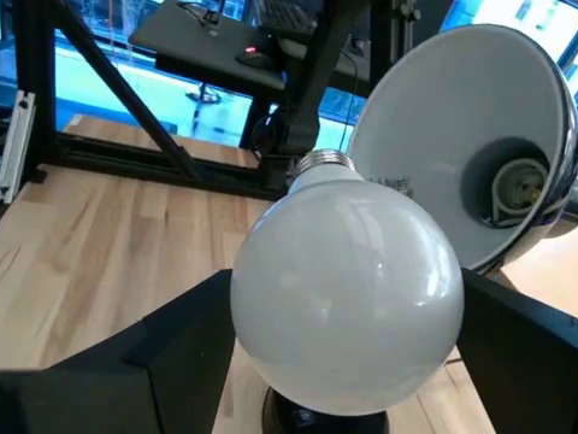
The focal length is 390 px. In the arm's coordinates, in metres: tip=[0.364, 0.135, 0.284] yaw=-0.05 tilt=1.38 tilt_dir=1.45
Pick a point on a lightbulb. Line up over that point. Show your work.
Lightbulb: at (347, 297)
Spot straight below the gripper: (346, 285)
Gap right in the picture ~ -0.009 m
Gap up in the picture ~ -0.024 m
Picture right, in the arm's axes = (cos(yaw), sin(yaw)) = (cos(-0.05), sin(-0.05)) = (0.999, -0.050)
Picture up, in the arm's axes = (-sin(yaw), cos(yaw)) = (0.050, 0.999)
Move = gap right * picture right + gap up * picture up = -0.009 * (0.999, -0.050) + (-0.024) * (0.050, 0.999) = (-0.010, -0.024) m
New position = tip + move = (0.364, 0.135) + (-0.010, -0.024) = (0.354, 0.111) m
Distance to move = sqrt((-0.010)**2 + (-0.024)**2) = 0.026 m
Lined up to begin with (within 0.02 m)? 0.026 >= 0.02, so no
